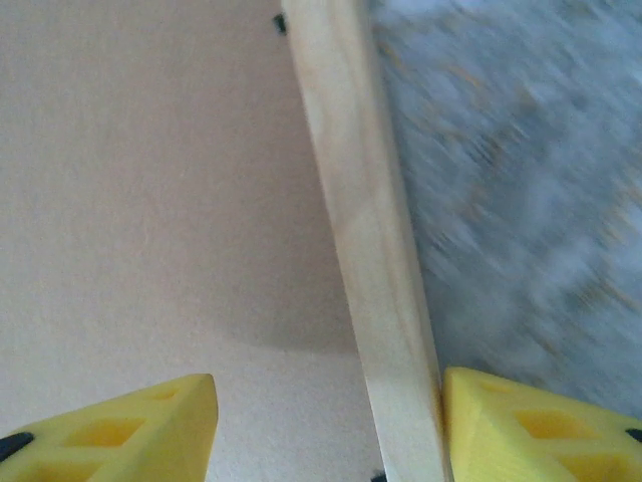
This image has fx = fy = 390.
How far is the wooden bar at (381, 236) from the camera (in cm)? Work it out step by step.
Actual size ≈ 1.8 cm
Edge pixels: (336, 246), (410, 230)
Apparent size = √((410 - 336)² + (246 - 230)²) = 76 px
Depth = focal length · actual size / apparent size = 390 · 1.8 / 76 = 9.2 cm
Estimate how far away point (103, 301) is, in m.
0.142
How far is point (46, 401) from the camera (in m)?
0.167
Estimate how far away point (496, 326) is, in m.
0.093
